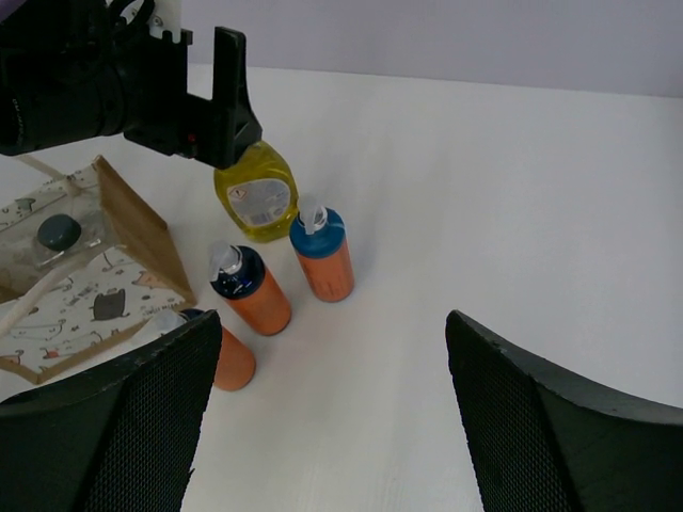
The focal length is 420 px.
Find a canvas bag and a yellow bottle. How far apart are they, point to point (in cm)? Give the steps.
Canvas bag: at (112, 290), depth ≈ 46.2 cm
Yellow bottle: at (257, 192), depth ≈ 48.5 cm
Difference across the image ≈ 19.4 cm
Depth difference = 48.5 - 46.2 = 2.3 cm
Straight-line distance = √(difference across the image² + depth difference²) = √(19.4² + 2.3²) = 19.5 cm
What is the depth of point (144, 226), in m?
0.511
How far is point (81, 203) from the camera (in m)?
0.468
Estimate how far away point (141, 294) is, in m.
0.493
